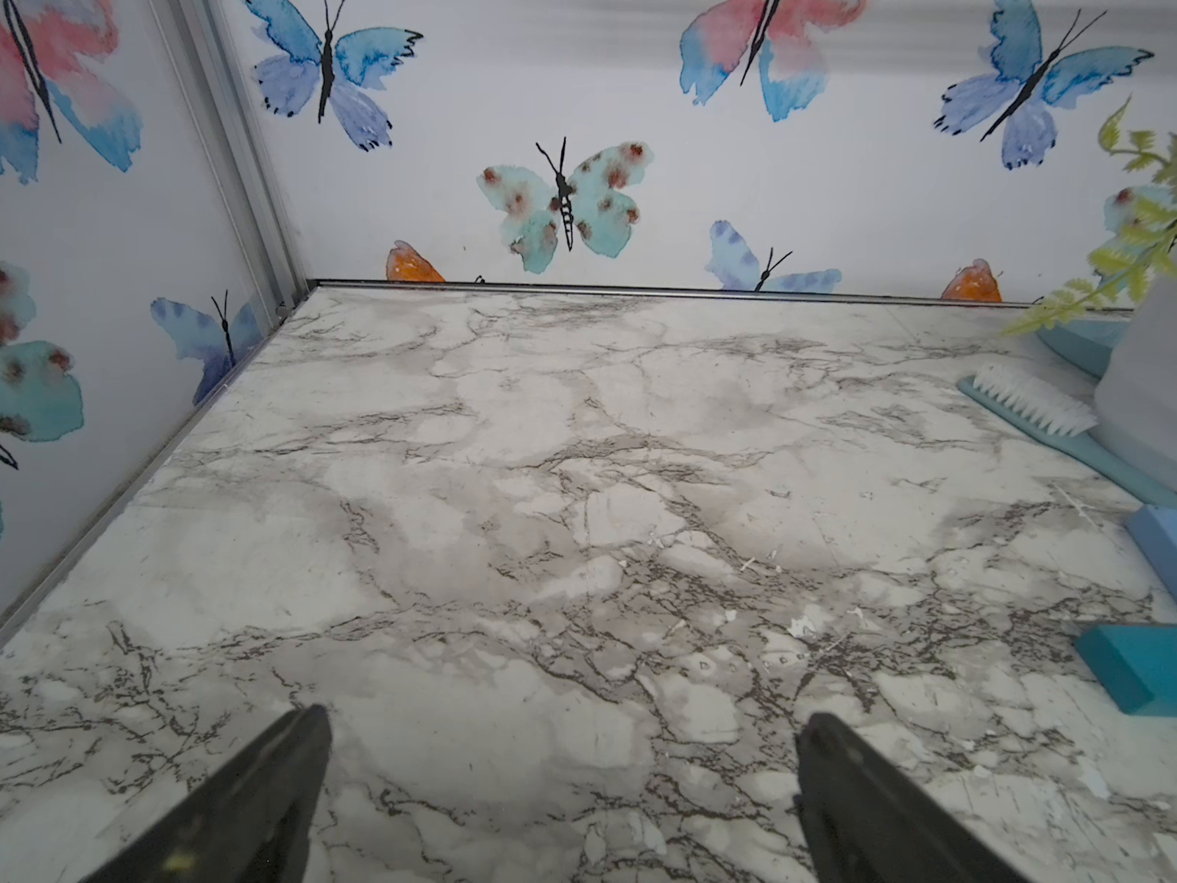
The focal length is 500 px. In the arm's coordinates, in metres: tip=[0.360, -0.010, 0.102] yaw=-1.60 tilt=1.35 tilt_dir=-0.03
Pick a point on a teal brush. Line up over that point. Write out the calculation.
Teal brush: at (1045, 412)
Where the gripper would land: (551, 873)
Gap right in the picture ≈ 0.306 m
Gap up in the picture ≈ 0.211 m
Picture right, in the arm's axes = (cos(yaw), sin(yaw)) = (cos(-1.60), sin(-1.60)) = (-0.029, -1.000)
Picture up, in the arm's axes = (-sin(yaw), cos(yaw)) = (1.000, -0.029)
Move = gap right × picture right + gap up × picture up = 0.306 × (-0.029, -1.000) + 0.211 × (1.000, -0.029) = (0.202, -0.312) m
Goal = tip + move = (0.360, -0.010) + (0.202, -0.312) = (0.562, -0.322) m
Length of the move = √(0.202² + (-0.312)²) = 0.372 m
Already lined up (within 0.02 m)? 0.372 ≥ 0.02, so no
